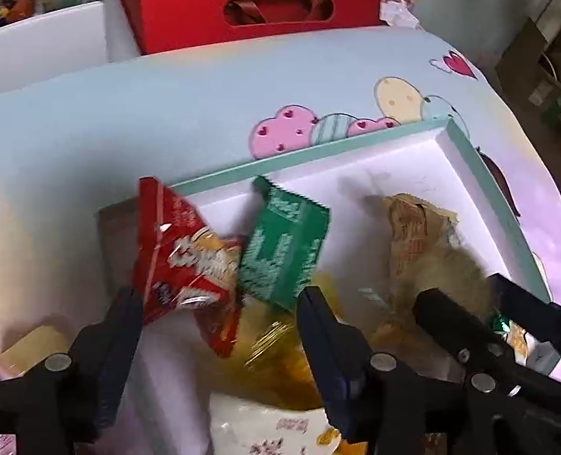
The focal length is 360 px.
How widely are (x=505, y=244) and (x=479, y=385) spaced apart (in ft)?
0.789

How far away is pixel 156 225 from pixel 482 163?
0.262 m

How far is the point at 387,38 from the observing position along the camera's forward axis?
362 millimetres

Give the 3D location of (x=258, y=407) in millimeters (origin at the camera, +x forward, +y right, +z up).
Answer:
(137, -6, -75)

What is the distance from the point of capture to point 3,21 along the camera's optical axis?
26.1 centimetres

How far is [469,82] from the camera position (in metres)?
0.365

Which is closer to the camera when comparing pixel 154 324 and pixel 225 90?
pixel 154 324

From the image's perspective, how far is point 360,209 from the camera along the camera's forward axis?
25.1 centimetres

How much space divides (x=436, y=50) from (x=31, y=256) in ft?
1.533

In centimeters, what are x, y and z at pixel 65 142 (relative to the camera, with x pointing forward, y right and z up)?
(21.6, -15.1, 6.0)

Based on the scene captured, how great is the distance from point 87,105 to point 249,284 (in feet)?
0.613

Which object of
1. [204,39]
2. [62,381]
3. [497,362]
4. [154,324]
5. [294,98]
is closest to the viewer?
[62,381]

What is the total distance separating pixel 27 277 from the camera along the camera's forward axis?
17.4cm

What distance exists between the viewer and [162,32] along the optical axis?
30.9 cm

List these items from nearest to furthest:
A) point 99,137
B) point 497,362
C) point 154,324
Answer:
point 497,362 < point 154,324 < point 99,137

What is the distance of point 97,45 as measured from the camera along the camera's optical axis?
0.866 feet

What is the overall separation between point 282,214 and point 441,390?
0.471 feet

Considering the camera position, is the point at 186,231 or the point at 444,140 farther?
the point at 444,140

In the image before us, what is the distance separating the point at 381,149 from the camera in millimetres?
271

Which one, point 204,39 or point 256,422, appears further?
point 204,39

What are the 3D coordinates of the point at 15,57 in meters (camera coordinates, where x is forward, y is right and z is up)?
(0.222, -0.226, 0.149)

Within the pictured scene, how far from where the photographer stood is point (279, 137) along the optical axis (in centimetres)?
26.4

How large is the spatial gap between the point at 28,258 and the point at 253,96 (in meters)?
0.207
